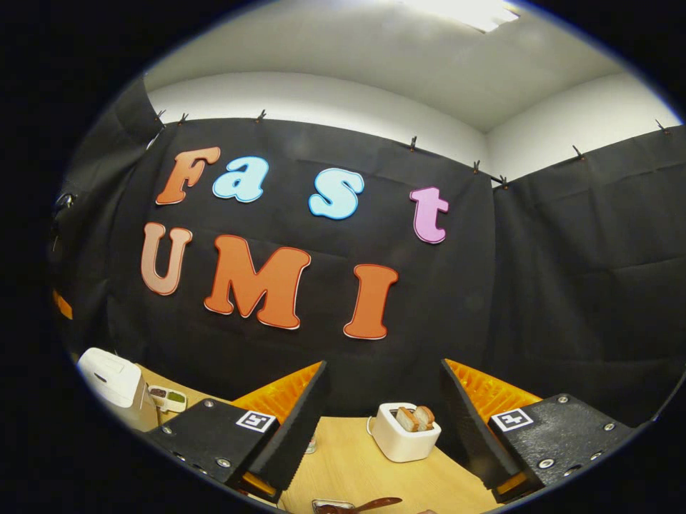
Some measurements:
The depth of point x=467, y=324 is 81.1 cm.
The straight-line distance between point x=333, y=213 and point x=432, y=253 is 42.3 cm.
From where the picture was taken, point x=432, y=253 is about 85.2 cm away.
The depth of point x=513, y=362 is 60.3 cm.
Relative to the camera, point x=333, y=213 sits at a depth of 81.2 cm.
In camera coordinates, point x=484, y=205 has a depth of 99.5 cm.
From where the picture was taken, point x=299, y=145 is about 85.2 cm away.
